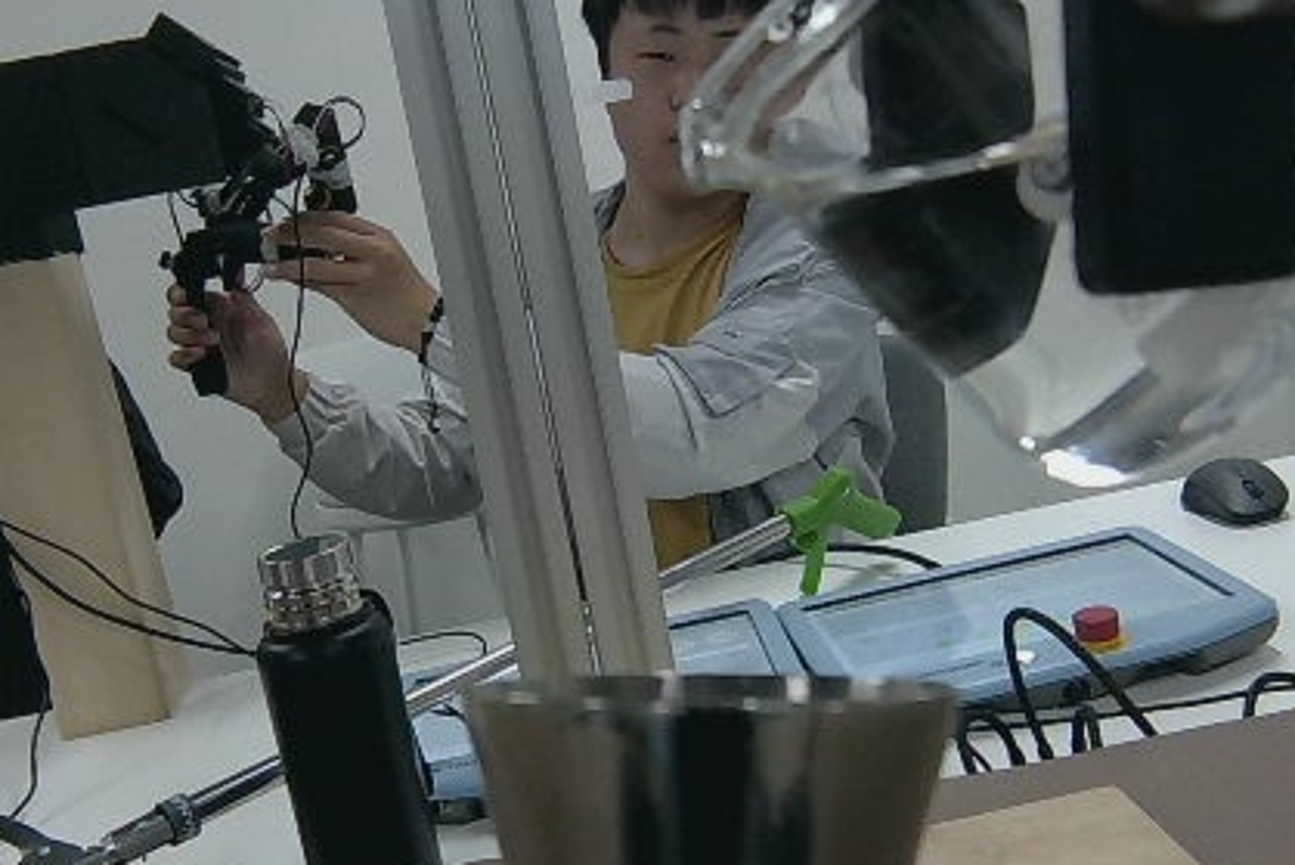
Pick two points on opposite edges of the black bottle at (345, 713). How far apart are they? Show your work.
Real size ≈ 6.4 cm
Edges: (275, 728), (400, 702)
Size in pixels = √((400 - 275)² + (728 - 702)²) = 128 px
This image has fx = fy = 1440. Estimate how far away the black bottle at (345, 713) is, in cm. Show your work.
Distance = focal length × real size / size in pixels = 1440 × 6.4 / 128 = 72.0 cm
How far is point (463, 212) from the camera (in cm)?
54.3
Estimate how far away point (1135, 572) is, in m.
1.04
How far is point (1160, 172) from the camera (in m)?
0.16
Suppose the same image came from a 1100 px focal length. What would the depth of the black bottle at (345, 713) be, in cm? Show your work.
Distance = focal length × real size / size in pixels = 1100 × 6.4 / 128 = 55.0 cm
